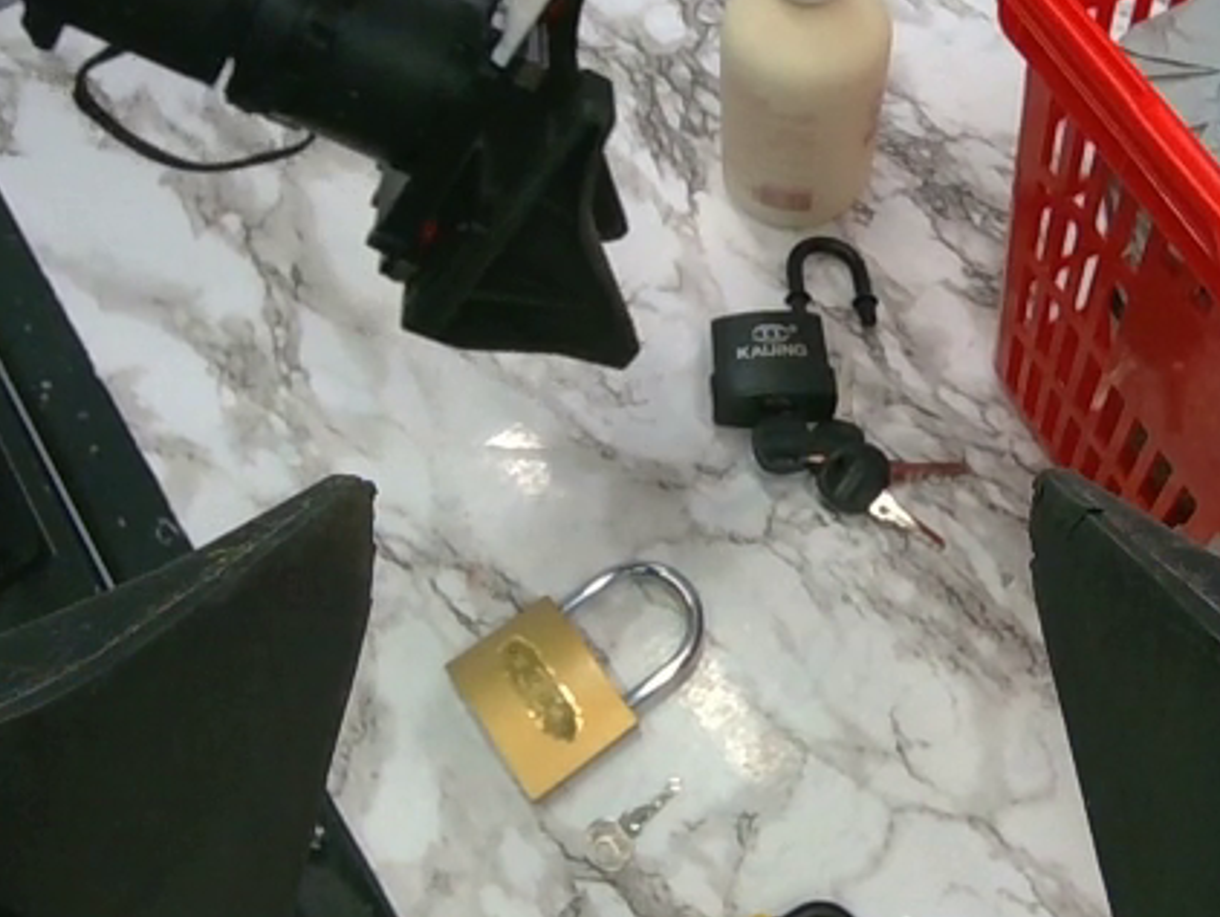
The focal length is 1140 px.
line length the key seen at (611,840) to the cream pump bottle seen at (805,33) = 33.7 centimeters
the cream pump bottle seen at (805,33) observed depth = 48.5 centimeters
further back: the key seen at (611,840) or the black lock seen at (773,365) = the black lock
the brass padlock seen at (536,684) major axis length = 10.1 centimeters
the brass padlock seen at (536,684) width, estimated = 6.4 centimeters
